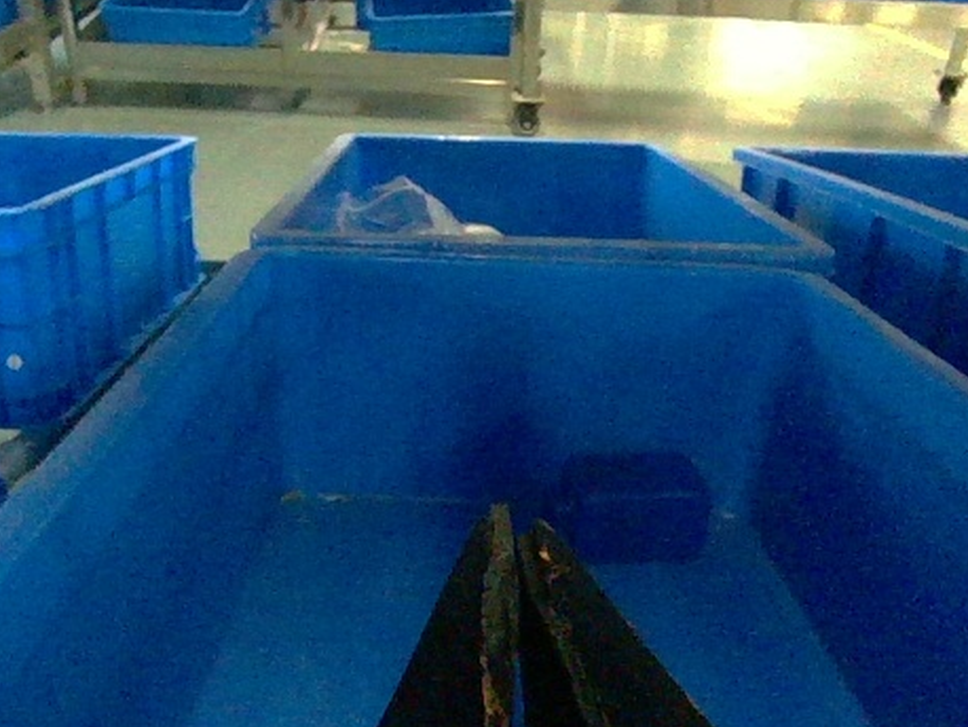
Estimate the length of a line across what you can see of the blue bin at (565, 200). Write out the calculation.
True size ≈ 34.2 cm
Edge pixels: (296, 188), (761, 209)
Size in the image = √((761 − 296)² + (209 − 188)²) = 465 px
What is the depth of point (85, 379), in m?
0.663
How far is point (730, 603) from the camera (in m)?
0.439
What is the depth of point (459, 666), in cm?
7.2
